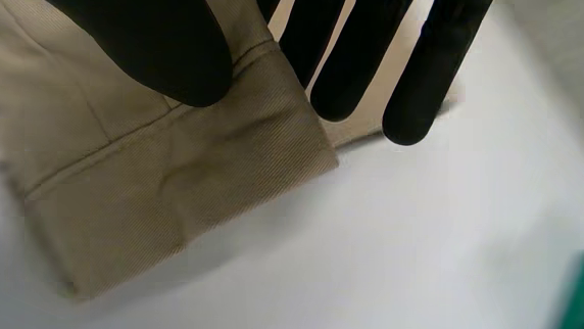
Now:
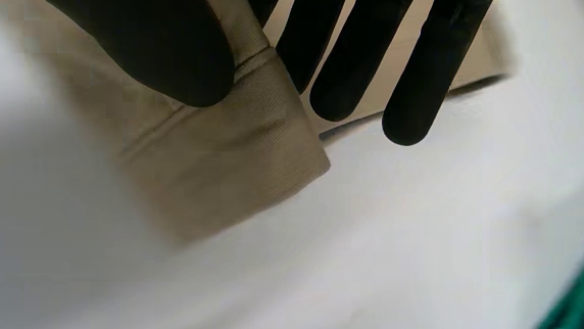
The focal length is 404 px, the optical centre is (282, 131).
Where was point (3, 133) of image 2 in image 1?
out of view
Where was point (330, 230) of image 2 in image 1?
[268, 304]
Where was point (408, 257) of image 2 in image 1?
[367, 323]
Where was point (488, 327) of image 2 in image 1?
out of view
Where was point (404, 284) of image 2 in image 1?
out of view
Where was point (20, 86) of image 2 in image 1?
out of view
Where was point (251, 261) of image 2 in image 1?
out of view
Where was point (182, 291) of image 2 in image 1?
out of view
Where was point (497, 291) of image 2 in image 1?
out of view
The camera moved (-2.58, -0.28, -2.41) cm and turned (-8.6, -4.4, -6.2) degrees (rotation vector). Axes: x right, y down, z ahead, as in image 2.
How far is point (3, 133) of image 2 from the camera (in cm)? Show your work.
Same point in image 1: out of view, so can't triangulate
Estimated depth ≈ 16.0 cm
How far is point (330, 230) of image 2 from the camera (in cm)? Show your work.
Same point in image 1: (268, 304)
Lens distortion: small
Corrected for the turn = (268, 304) rotated by (8.6, 4.4, 6.2) degrees = (284, 235)
Disparity in x = 284 − 330 = -46 px
Pixels from centre = 284 − 282 = 2 px
Depth = (focal length × move right − pixels from centre × move ahead) ÷ disparity = (404 × (-2.58) − 2 × (-2.41)) ÷ (-46) = (-1042.32 − (-4.82)) ÷ (-46) = -1037.5 ÷ (-46) = 22.6 cm
